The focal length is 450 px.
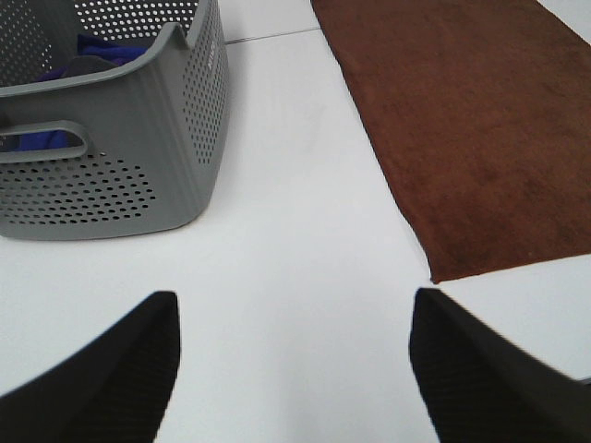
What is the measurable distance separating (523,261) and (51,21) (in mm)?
635

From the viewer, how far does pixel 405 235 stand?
44.0 centimetres

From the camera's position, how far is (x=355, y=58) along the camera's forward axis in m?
0.64

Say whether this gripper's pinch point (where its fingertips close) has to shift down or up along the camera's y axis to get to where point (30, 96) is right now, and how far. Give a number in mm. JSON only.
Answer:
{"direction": "up", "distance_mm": 105}

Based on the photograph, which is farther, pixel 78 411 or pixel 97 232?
pixel 97 232

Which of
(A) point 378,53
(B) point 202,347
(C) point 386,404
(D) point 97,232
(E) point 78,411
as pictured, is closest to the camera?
(E) point 78,411

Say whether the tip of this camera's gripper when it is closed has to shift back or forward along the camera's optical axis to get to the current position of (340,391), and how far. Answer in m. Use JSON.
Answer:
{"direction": "forward", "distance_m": 0.229}

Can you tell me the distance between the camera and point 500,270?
0.41 meters

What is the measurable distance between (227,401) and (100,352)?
0.966 ft

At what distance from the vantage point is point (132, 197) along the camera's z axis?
416 mm

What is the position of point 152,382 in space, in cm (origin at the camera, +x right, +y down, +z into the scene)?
(-3.1, 3.9, 10.0)

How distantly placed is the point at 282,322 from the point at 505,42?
50.9cm

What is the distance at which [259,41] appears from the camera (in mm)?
695

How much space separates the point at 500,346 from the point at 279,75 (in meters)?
0.59

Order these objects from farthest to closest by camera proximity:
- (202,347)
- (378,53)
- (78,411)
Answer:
(378,53)
(202,347)
(78,411)

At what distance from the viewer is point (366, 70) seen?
0.62m

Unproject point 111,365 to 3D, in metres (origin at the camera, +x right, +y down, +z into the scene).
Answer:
(-0.032, 0.029, 0.081)

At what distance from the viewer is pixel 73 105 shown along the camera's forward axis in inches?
13.05

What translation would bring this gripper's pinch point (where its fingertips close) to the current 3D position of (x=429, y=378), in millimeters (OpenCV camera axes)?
(32, 10, -13)

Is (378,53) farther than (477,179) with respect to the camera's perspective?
Yes

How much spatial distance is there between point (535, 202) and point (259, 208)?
0.904ft

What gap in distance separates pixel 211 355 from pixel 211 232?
0.423 ft

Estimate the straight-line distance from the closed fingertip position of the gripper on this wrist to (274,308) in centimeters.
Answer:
28.6

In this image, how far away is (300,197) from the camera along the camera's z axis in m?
0.48

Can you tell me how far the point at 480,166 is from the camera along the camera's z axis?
0.49 metres

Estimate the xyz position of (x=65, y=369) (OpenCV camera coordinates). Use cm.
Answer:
(-4.0, 2.9, 8.0)

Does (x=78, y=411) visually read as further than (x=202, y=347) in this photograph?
No
